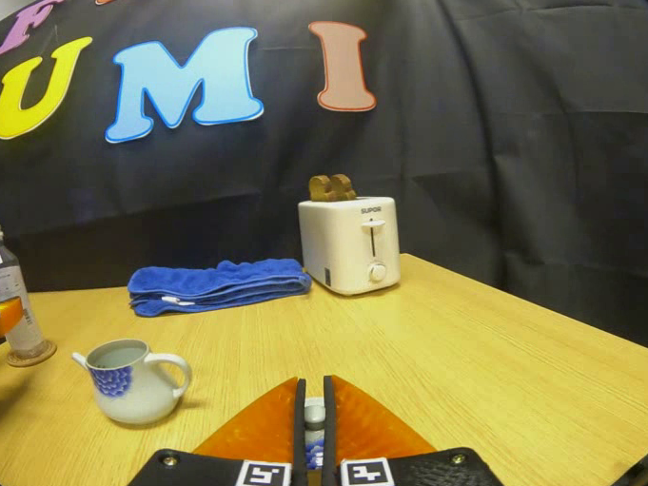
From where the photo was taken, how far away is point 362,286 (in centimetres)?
47.6

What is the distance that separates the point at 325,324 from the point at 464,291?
0.771 ft

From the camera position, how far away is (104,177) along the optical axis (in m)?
0.540

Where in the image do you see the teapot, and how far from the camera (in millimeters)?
(133, 379), 174 millimeters

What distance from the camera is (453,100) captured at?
2.199 ft

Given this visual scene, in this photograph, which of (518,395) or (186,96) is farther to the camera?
(186,96)

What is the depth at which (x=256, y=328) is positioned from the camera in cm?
38.0

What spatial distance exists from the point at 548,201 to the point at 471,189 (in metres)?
0.196

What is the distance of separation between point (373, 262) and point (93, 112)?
0.725 metres

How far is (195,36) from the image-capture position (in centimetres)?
54.9

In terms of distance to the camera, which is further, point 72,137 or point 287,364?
point 72,137

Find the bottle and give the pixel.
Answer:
(22, 331)

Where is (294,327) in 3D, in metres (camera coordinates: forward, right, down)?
(0.376, -0.037, 0.123)

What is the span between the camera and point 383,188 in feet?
2.452

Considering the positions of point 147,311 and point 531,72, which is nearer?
point 147,311

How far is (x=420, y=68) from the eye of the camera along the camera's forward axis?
70.5 centimetres

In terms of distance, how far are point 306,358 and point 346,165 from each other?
0.548m

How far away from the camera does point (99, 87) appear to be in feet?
1.627

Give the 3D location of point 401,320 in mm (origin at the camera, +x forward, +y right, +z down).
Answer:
(368, 98, 111)
